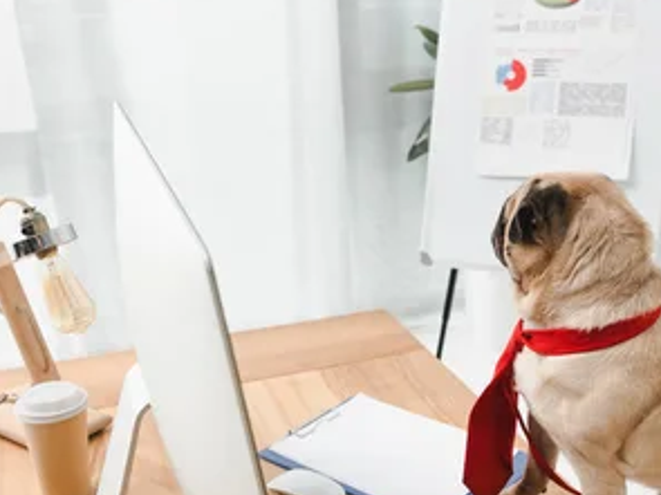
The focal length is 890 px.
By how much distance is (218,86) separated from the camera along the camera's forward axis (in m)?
2.82

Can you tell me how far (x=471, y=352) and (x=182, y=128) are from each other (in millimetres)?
1218

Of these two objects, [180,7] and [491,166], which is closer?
[491,166]

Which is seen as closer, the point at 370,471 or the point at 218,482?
the point at 218,482

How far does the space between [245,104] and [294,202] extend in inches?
14.1

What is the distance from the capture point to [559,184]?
98 centimetres

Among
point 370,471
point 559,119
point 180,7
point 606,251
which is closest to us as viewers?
point 606,251

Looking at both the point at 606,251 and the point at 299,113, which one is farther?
the point at 299,113

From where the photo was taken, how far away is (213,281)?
500 millimetres

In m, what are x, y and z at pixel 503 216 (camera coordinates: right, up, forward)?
(0.20, 0.04, 1.04)

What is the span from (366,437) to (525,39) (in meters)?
1.29

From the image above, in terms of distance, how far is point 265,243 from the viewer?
3009mm

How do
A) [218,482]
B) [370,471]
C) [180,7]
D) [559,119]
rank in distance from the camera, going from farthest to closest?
[180,7] → [559,119] → [370,471] → [218,482]

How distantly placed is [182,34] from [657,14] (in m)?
1.39

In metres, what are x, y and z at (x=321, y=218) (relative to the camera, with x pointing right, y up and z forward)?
(-0.03, 0.10, 3.03)

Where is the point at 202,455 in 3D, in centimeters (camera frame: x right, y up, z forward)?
(-9, -15, 66)

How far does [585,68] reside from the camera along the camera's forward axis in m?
2.13

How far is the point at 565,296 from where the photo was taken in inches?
38.7

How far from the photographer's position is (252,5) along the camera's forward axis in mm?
2792

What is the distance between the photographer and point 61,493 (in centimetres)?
112

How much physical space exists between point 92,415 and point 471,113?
1307 mm

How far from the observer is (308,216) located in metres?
3.02

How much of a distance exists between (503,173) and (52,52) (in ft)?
4.48
